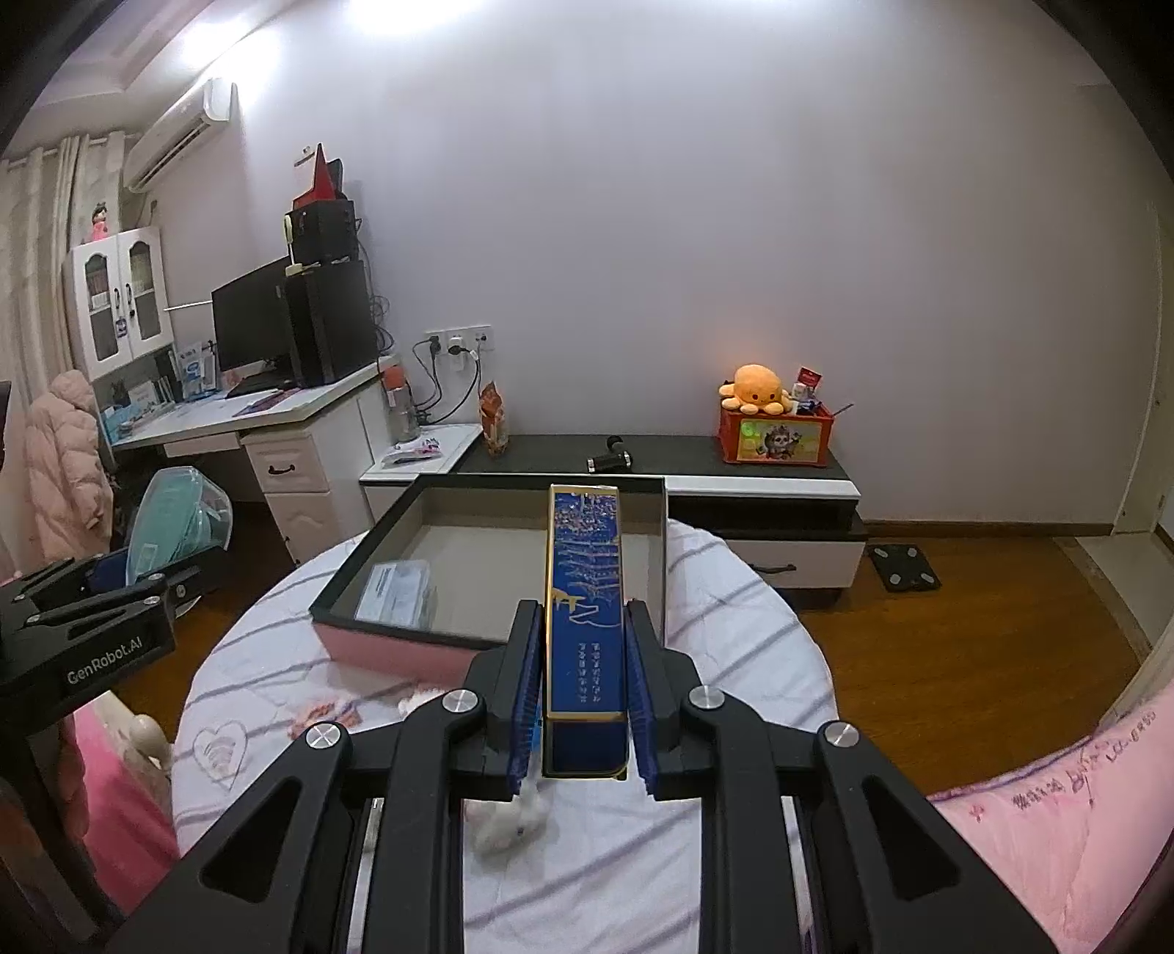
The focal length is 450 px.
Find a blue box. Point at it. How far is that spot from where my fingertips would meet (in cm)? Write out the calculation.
Where the fingertips would meet: pixel (582, 627), depth ≈ 12.9 cm
Blue box: pixel (585, 726), depth ≈ 9.2 cm
Forward = object depth − fingertip depth = 9.2 − 12.9 = -3.7 cm
Right of the fingertips ≈ 0.0 cm
Down from the fingertips ≈ 1.3 cm
Total distance = √(forward² + right² + down²) = √((-3.7)² + 0.0² + 1.3²) = 3.9 cm
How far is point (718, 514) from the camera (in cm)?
120.4
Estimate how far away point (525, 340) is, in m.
1.39
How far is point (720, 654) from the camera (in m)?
0.33
